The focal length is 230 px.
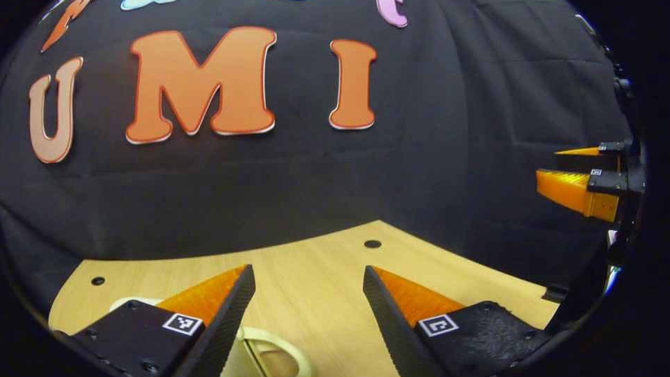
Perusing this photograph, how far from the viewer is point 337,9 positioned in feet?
1.53

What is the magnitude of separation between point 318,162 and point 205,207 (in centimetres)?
33.0

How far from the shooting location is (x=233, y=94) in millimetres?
435

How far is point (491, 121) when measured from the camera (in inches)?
19.17

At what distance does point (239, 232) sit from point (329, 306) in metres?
0.32

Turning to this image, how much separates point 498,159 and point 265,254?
744 millimetres

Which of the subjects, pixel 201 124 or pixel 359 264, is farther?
pixel 359 264

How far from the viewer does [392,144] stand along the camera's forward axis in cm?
71.3

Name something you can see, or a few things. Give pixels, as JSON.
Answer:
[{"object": "suitcase handle", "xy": [294, 365]}]

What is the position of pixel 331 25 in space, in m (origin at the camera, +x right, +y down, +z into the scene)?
(0.007, -0.525, 0.481)

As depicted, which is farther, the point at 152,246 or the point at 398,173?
the point at 398,173

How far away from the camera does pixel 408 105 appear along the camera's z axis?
685 millimetres

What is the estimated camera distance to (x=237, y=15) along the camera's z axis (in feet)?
1.18

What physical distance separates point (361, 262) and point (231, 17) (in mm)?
820

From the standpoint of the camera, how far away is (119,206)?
37.1cm

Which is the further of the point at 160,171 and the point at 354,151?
the point at 354,151

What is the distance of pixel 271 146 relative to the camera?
53.4 cm

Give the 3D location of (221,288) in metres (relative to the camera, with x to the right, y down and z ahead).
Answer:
(-0.063, 0.068, 0.106)
